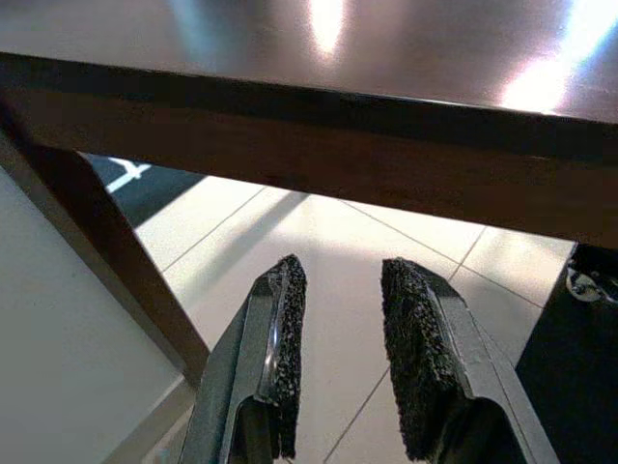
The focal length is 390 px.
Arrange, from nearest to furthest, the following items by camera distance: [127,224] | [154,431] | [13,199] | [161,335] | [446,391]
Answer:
1. [446,391]
2. [13,199]
3. [127,224]
4. [161,335]
5. [154,431]

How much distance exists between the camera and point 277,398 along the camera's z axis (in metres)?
0.071

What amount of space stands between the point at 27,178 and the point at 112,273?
5.68 inches

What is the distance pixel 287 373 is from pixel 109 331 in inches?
21.55

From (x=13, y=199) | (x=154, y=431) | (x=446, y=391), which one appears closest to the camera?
(x=446, y=391)

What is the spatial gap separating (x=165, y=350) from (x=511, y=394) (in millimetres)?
631

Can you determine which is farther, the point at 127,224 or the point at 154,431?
the point at 154,431

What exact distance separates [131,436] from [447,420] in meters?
0.765

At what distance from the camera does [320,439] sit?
0.753 meters

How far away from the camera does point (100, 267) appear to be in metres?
0.442

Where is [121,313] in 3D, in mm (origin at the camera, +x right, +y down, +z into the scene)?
(-263, 119, 537)

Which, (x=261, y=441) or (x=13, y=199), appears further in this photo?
(x=13, y=199)

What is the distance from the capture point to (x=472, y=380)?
6.9 centimetres

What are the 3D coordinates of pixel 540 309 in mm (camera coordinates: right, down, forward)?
(542, 195, 921)

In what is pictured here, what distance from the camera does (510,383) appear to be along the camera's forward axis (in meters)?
0.069

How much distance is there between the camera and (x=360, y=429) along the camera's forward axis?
0.760 m

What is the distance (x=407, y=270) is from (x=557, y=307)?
3.314ft

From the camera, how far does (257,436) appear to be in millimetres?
70

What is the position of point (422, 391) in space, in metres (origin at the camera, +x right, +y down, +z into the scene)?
(0.022, 0.032, 0.077)

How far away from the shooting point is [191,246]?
1.107 m

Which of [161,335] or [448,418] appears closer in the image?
[448,418]

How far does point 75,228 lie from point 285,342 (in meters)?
0.394

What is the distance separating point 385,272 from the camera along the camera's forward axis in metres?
0.109
